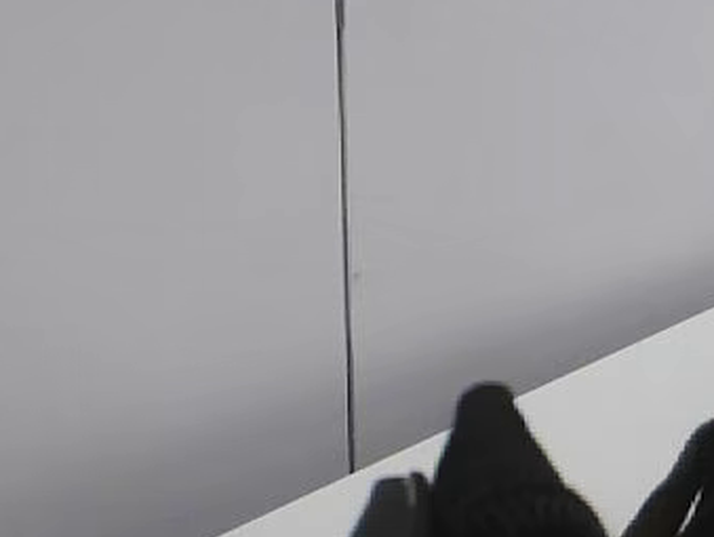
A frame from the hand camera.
Input: Does point (458, 529) or point (403, 234) sit farther from the camera?
Output: point (403, 234)
Input: Depth of the grey panelled wall at (76, 121) from the viewer? (in cm) Leave out the unit.
Output: 53.8
Input: Please tell me the depth of point (209, 481) as seen from the camera. (in cm) Leave out the unit.
Output: 66.0
